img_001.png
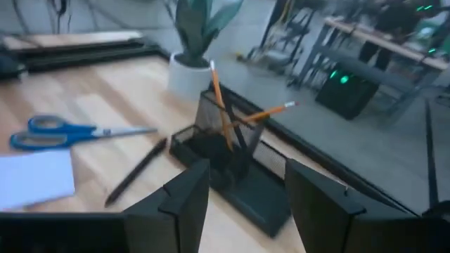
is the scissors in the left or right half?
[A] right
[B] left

B

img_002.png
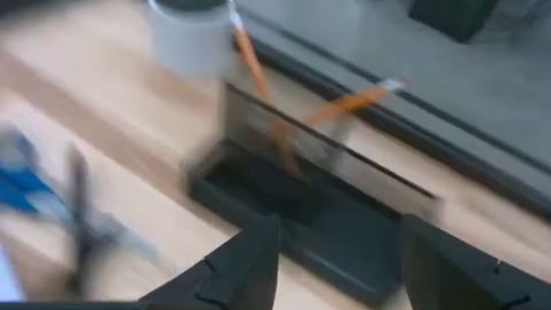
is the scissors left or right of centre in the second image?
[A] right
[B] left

B

